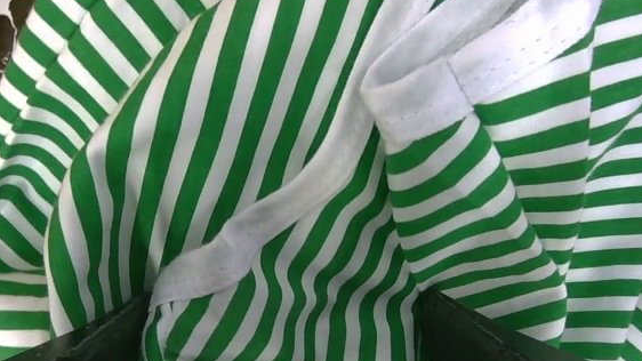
the green-striped garment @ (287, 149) distance (gripper tips) - 5.8 cm
